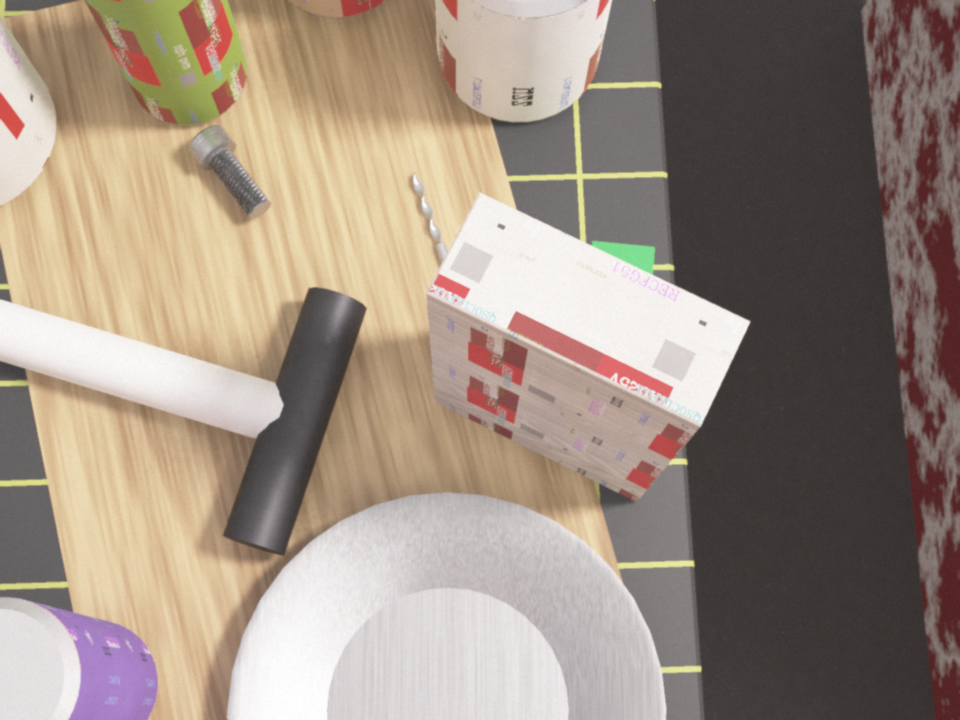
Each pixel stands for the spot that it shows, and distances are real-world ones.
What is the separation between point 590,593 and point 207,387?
0.18 m

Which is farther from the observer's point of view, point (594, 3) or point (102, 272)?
point (102, 272)

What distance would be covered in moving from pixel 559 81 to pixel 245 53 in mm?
149

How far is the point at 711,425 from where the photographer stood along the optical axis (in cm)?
145.2

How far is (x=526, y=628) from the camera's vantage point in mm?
603

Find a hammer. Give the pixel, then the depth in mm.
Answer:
(216, 396), 603 mm

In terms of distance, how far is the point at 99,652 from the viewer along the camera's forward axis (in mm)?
507

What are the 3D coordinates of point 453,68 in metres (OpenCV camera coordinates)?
(-0.012, -0.126, 0.634)

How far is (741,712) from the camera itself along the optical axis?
1.39 meters

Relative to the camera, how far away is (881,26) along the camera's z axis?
1.49m

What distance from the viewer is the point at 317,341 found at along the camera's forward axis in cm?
60.8

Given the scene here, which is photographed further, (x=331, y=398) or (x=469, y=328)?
(x=331, y=398)

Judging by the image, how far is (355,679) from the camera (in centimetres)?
59.8

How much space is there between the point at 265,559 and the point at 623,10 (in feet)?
0.97

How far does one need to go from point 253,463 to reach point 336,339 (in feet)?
0.20

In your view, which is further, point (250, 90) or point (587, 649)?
point (250, 90)

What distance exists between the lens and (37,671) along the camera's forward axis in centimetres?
47.0

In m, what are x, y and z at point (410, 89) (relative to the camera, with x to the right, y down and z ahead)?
(-0.032, -0.123, 0.663)
